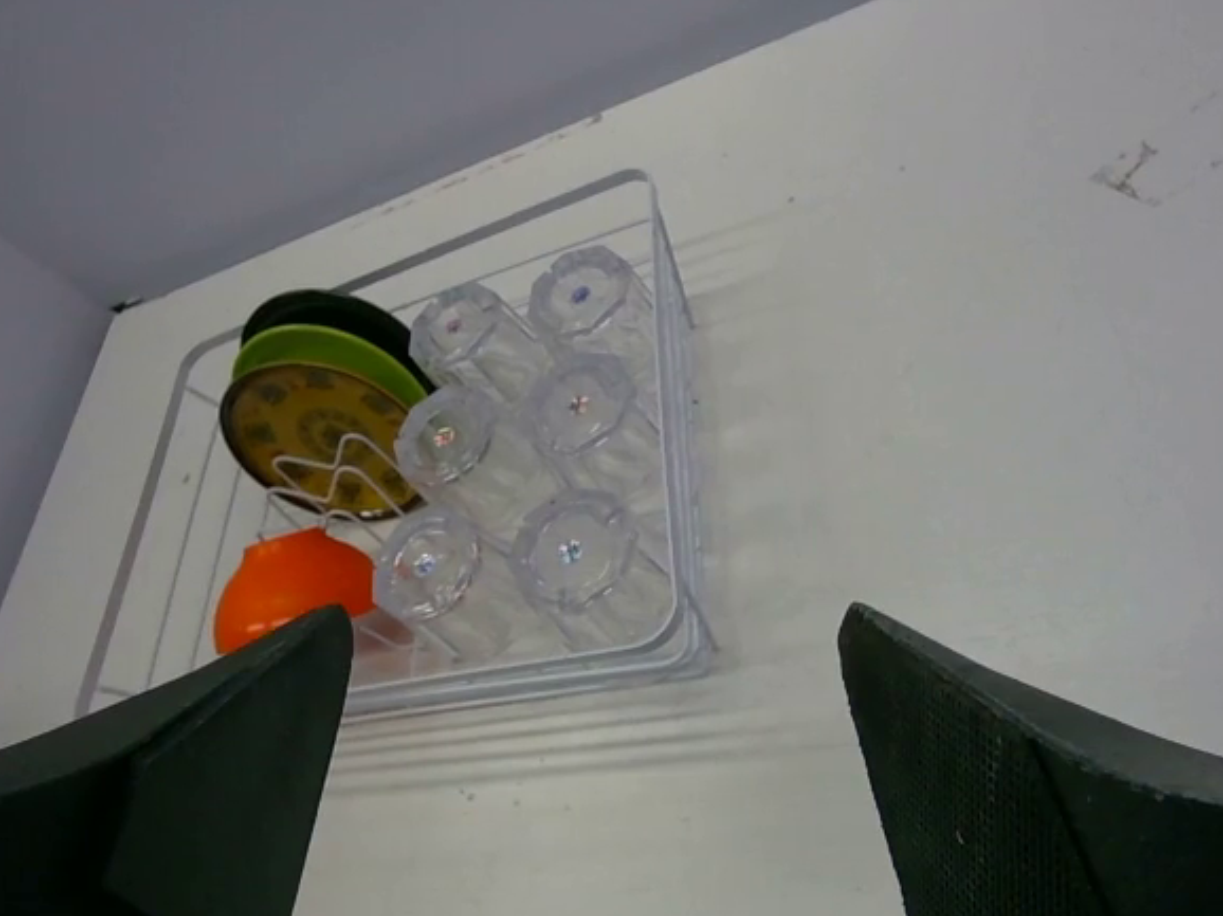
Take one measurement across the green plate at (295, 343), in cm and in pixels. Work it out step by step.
True size: about 11.9 cm
Edge pixels: (242, 347), (414, 375)
Size in pixels = sqrt((414 - 242)^2 + (375 - 347)^2) = 174 px
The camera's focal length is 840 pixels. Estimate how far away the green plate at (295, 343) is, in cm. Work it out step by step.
Depth = focal length * true size / size in pixels = 840 * 11.9 / 174 = 57.4 cm
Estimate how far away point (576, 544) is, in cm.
39.8
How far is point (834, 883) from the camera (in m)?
0.381
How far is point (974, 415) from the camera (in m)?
0.452
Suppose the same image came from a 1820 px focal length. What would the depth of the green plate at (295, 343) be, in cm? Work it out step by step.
Depth = focal length * true size / size in pixels = 1820 * 11.9 / 174 = 124.5 cm
